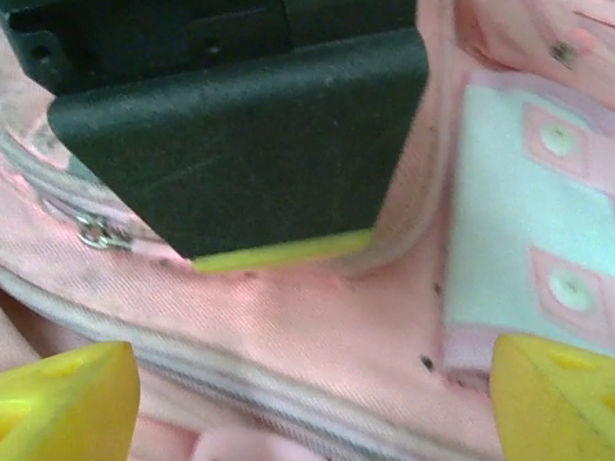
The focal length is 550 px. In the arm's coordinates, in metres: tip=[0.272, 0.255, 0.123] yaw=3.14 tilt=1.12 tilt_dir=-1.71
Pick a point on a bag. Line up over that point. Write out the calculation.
Bag: pixel (352, 354)
Where the gripper would land: (248, 433)
Error right in the image ≈ 0.024 m
Error up in the image ≈ 0.017 m
Image right, in the arm's axes = (cos(yaw), sin(yaw)) = (cos(3.14), sin(3.14)) = (-1.000, 0.002)
Image up, in the arm's axes = (-sin(yaw), cos(yaw)) = (-0.002, -1.000)
Move = error right * image right + error up * image up = 0.024 * (-1.000, 0.002) + 0.017 * (-0.002, -1.000) = (-0.024, -0.017) m
New position = tip + move = (0.272, 0.255) + (-0.024, -0.017) = (0.248, 0.238) m
Length of the move = sqrt((-0.024)^2 + (-0.017)^2) = 0.029 m
Lined up before the move (within 0.02 m)? 0.029 >= 0.02, so no
